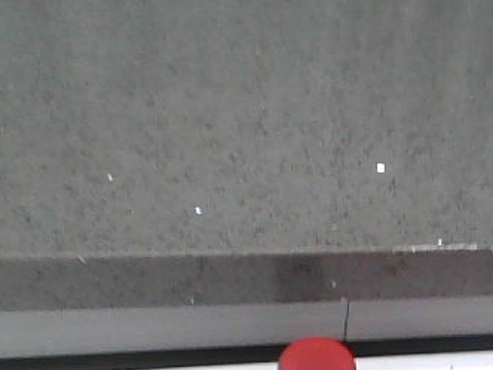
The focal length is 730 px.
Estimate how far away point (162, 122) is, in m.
0.47
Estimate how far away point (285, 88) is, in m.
0.52
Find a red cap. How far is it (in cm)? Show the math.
Position in the image: (317, 364)
Opposite edges: (278, 369), (355, 369)
Size in the image = 355 − 278 = 77 px
Actual size ≈ 3.7 cm
Distance from the camera = focal length × actual size / size in the image = 730 × 3.7 / 77 = 35.1 cm
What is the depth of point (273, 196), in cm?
41.9
